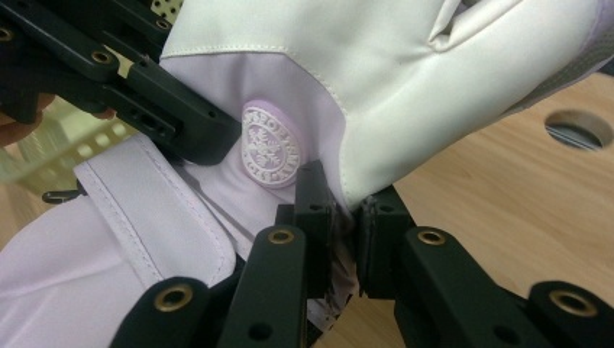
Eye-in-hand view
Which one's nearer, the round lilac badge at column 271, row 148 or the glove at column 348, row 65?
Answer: The glove.
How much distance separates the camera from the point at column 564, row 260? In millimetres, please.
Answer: Around 211 millimetres.
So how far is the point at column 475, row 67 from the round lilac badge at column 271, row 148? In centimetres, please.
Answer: Around 6.4 centimetres.
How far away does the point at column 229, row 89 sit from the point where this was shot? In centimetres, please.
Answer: Around 9.7 centimetres.
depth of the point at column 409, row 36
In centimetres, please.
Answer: Around 7.6 centimetres.
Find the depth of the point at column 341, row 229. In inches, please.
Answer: Around 3.8 inches.
